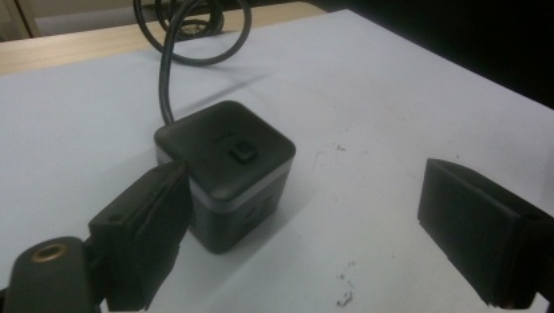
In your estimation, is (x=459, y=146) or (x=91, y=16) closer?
(x=459, y=146)

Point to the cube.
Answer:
(224,171)

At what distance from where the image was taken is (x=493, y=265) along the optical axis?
66mm

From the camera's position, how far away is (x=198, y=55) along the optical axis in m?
0.32

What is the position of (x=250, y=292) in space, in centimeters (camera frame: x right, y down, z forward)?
(-1.4, 7.5, 16.0)

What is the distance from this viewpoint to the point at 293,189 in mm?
217

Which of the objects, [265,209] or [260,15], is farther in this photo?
[260,15]

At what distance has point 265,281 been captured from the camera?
0.544 ft

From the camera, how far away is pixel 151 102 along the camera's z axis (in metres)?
0.25

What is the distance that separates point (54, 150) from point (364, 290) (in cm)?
22.4

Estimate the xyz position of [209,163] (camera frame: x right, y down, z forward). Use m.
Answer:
(-0.033, 0.004, 0.143)

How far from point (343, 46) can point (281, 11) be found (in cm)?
16.2

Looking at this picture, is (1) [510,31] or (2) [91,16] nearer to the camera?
(1) [510,31]

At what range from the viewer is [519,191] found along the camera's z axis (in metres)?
0.27

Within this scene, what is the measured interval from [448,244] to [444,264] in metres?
0.14

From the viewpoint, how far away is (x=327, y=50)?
0.40 metres

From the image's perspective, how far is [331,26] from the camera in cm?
45.7

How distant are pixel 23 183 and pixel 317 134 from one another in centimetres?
21.6
